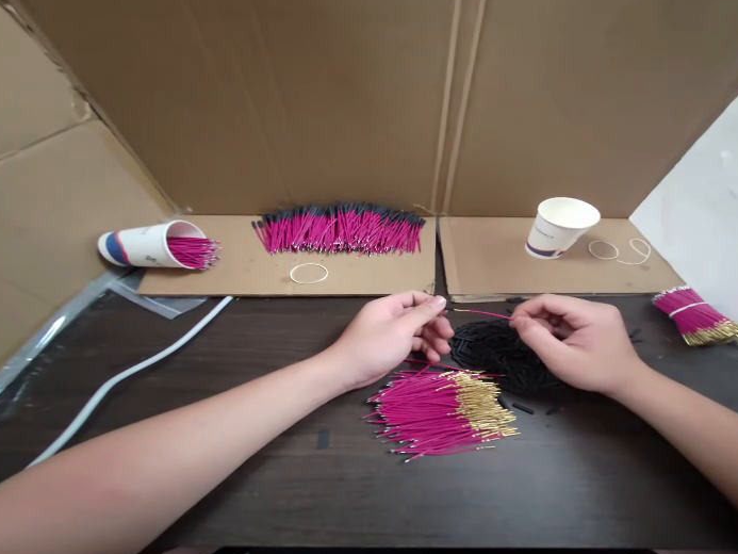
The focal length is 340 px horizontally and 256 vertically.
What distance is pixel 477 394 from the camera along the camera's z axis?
11.40 inches

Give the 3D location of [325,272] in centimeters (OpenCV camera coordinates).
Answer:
(-5.4, -0.7, 44.9)

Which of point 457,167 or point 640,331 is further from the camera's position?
point 457,167

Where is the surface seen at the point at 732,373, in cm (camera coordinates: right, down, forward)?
(39.7, 13.7, 30.6)

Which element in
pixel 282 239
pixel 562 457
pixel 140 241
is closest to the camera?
pixel 562 457

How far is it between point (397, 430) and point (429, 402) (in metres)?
0.042

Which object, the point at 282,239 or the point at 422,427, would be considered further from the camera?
the point at 282,239

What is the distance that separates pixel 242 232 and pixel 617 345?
1.622 feet

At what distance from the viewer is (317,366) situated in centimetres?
29.2

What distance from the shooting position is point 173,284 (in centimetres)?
45.4

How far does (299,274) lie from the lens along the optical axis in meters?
0.450

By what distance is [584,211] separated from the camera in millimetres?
392

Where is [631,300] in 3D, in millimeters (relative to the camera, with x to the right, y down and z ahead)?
(347, 40, 402)

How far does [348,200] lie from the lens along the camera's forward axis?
0.523m

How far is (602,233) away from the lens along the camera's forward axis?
0.490m

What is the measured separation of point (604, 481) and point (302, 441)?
265 mm

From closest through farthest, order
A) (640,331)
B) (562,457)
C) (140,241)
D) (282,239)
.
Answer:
1. (562,457)
2. (640,331)
3. (140,241)
4. (282,239)

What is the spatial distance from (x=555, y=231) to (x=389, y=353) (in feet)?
0.950

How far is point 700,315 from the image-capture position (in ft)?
1.099

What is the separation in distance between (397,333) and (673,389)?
233 millimetres

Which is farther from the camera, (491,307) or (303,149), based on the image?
(303,149)

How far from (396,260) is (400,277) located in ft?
0.120

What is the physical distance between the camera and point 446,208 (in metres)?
0.521
